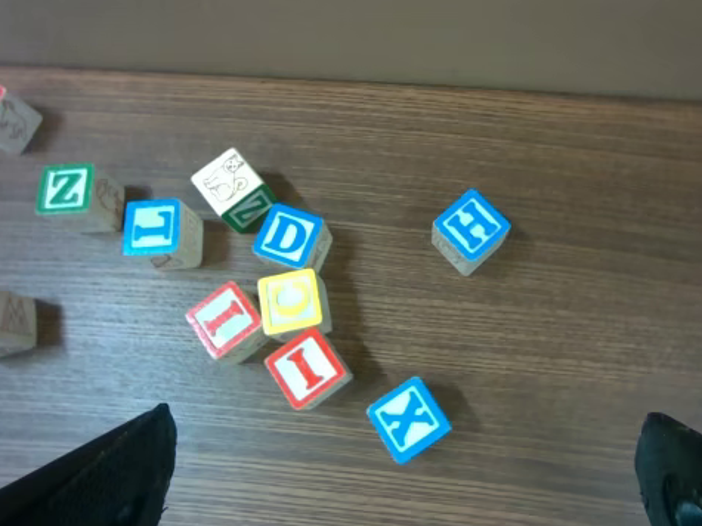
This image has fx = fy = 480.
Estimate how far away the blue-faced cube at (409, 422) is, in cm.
21.5
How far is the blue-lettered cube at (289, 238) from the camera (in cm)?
25.4
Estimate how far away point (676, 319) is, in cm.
26.2
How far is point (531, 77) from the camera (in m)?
0.296
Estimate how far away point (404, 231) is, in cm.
28.1
